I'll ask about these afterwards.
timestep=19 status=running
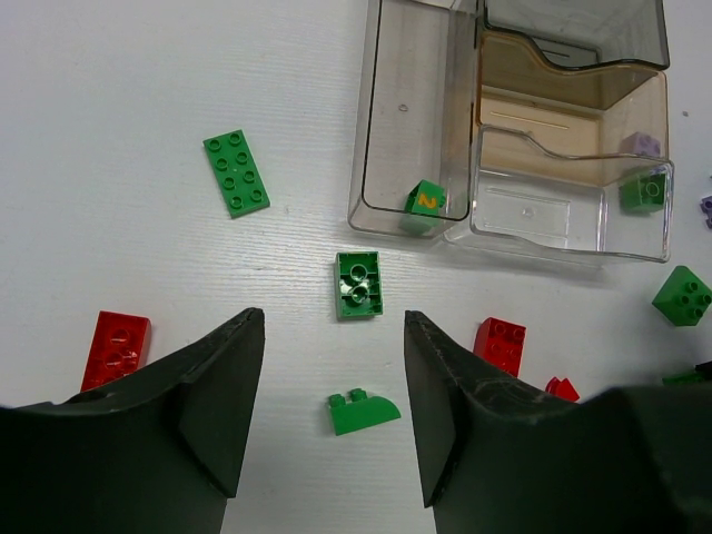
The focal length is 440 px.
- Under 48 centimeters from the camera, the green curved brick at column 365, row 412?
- yes
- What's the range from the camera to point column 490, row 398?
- 7.4 centimeters
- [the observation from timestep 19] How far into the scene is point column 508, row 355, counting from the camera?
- 33.7 centimeters
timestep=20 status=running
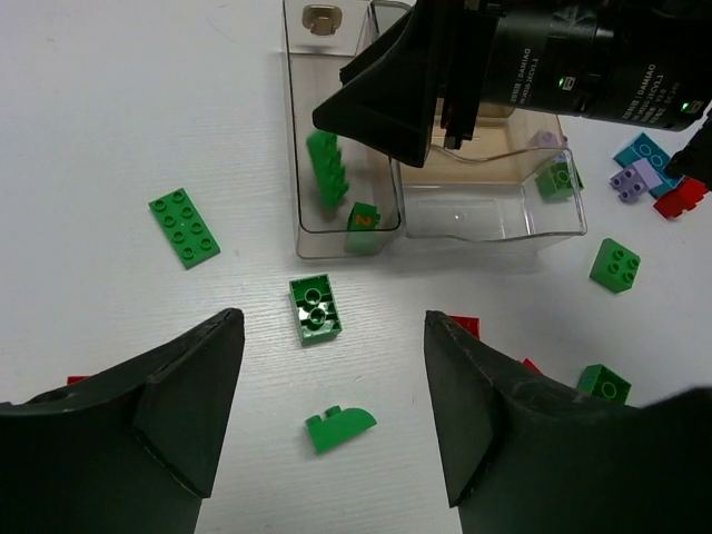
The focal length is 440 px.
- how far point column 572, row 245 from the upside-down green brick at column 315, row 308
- 26.9 centimeters
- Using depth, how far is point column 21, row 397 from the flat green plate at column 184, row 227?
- 16.8 centimeters
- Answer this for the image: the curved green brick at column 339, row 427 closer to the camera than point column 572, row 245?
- yes
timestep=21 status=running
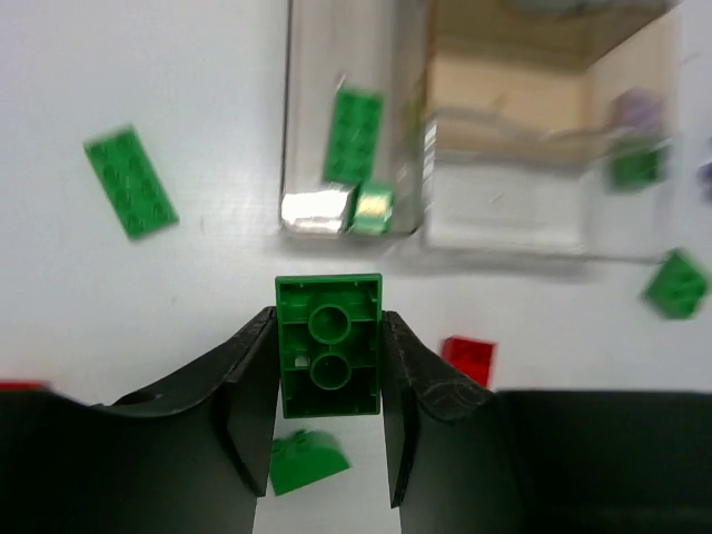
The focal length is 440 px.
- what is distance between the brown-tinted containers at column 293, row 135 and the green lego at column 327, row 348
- 19.8 centimeters
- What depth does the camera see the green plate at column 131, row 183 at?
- 26.8 centimeters
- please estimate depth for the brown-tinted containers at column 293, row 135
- 29.5 centimeters
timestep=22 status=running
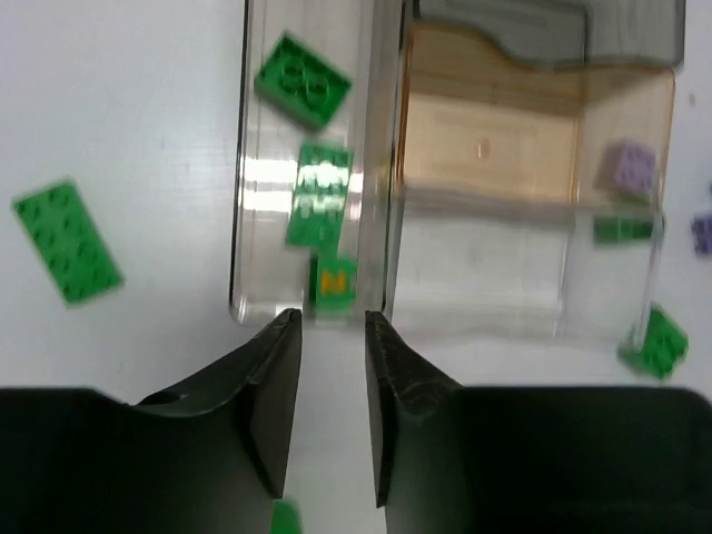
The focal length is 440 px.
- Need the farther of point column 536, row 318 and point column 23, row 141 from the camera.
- point column 536, row 318
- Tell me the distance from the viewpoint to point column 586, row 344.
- 32.3 centimeters
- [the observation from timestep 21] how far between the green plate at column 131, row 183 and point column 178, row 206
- 3.0 centimeters
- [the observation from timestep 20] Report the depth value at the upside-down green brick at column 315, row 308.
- 34.3 centimeters
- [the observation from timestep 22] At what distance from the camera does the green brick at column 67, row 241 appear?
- 23.8 centimeters
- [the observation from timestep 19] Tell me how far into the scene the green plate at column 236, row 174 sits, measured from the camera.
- 33.6 centimeters
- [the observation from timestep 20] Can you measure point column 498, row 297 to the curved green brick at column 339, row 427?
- 19.0 centimeters
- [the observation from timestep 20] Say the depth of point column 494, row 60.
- 21.7 centimeters
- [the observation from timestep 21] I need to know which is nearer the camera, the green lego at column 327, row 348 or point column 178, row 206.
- the green lego at column 327, row 348
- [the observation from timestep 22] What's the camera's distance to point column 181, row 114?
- 25.3 centimeters
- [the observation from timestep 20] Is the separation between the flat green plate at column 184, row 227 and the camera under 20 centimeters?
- no
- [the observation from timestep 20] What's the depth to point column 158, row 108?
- 39.8 centimeters
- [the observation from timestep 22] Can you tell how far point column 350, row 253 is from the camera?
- 28.0 centimeters
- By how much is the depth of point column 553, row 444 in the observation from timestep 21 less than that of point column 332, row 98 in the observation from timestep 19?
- 33.8 centimeters
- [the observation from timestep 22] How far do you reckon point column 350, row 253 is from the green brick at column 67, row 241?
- 16.2 centimeters
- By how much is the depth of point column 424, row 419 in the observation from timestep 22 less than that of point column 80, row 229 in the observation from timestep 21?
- 22.9 centimeters
